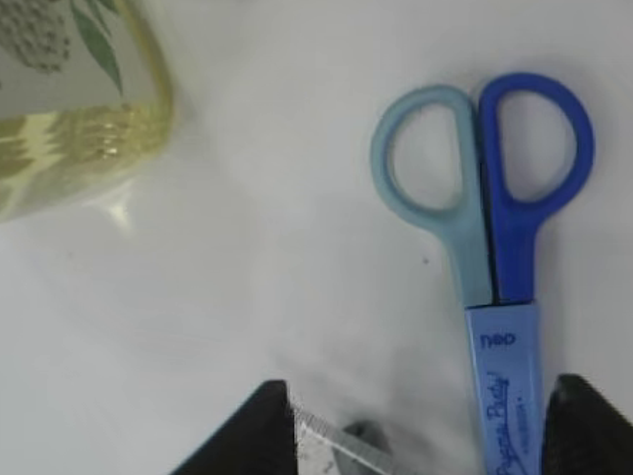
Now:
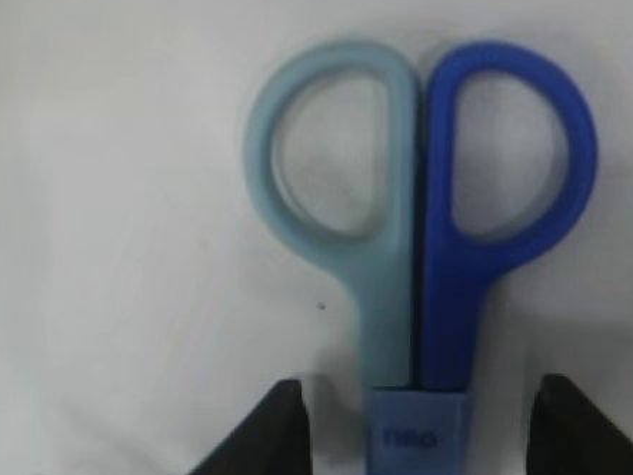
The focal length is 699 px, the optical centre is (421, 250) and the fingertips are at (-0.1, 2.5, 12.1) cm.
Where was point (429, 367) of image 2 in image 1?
[504, 289]
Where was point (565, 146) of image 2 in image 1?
[572, 133]
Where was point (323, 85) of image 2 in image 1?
[415, 115]
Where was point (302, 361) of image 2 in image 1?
[417, 300]
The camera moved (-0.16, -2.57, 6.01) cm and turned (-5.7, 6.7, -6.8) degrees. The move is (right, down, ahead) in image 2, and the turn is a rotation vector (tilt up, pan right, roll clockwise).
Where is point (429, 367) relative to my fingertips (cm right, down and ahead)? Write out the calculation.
In image 1: (504, 289)
Lens distortion: small
With the camera's turn undone = (504, 289) rotated by (5.7, -6.7, 6.8) degrees = (421, 224)
Shift in y = 224 - 367 = -143 px
Pixels from centre = 224 - 250 = -26 px
Depth = (focal length * move down - pixels from centre * move ahead) / shift = (699 * (-2.57) - (-26) * 6.01) / (-143) = (-1796.43 - (-156.26)) / (-143) = -1640.17 / (-143) = 11.5 cm
Right of the camera = (x - centre x) * depth / focal length = (429 - 421) * 11.5 / 699 = 0.1 cm
Down from the camera = (y - centre y) * depth / focal length = (367 - 250) * 11.5 / 699 = 1.9 cm
From the fingertips = (right, down, depth) - fingertips = (0.1, 1.9, 11.5) - (-0.1, 2.5, 12.1) = (0.2, -0.6, -0.6) cm
Between the fingers? yes
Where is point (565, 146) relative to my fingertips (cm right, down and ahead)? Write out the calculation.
In image 1: (572, 133)
Lens distortion: small
With the camera's turn undone = (572, 133) rotated by (5.7, -6.7, 6.8) degrees = (507, 77)
Shift in y = 77 - 146 = -69 px
Pixels from centre = 77 - 250 = -173 px
Depth = (focal length * move down - pixels from centre * move ahead) / shift = (699 * (-2.57) - (-173) * 6.01) / (-69) = (-1796.43 - (-1039.73)) / (-69) = -756.7 / (-69) = 11.0 cm
Right of the camera = (x - centre x) * depth / focal length = (565 - 421) * 11.0 / 699 = 2.3 cm
Down from the camera = (y - centre y) * depth / focal length = (146 - 250) * 11.0 / 699 = -1.6 cm
From the fingertips = (right, down, depth) - fingertips = (2.3, -1.6, 11.0) - (-0.1, 2.5, 12.1) = (2.4, -4.1, -1.1) cm
Between the fingers? no
